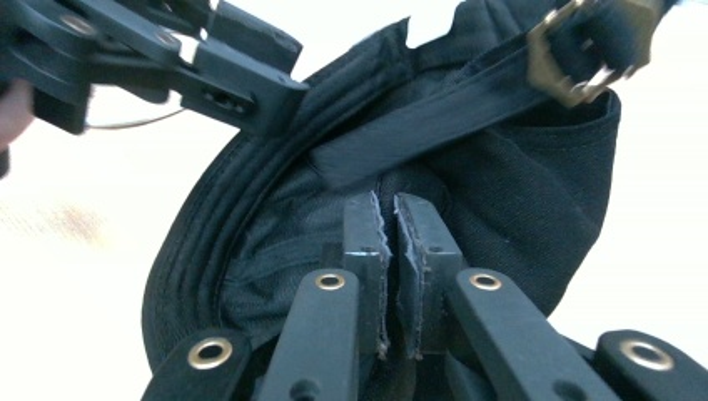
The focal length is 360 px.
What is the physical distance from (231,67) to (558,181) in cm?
10.8

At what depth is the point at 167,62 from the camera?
0.353 feet

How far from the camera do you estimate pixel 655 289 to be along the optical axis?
17.6cm

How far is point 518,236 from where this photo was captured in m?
0.12

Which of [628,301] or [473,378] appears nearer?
[473,378]

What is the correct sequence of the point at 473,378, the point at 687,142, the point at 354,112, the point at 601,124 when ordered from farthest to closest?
the point at 687,142 → the point at 354,112 → the point at 601,124 → the point at 473,378

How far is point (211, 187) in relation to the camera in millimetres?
137

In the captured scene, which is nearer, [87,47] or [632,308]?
[87,47]

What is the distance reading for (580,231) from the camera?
123 mm

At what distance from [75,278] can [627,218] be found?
289mm

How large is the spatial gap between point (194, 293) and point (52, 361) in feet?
0.26

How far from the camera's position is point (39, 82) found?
0.10m

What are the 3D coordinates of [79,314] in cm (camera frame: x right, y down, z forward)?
(-12.2, 5.1, 16.1)

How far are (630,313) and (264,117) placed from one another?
186 mm

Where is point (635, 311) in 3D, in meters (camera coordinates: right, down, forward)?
(0.133, 0.053, 0.170)

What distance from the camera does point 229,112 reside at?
0.11 m

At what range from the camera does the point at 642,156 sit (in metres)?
0.23

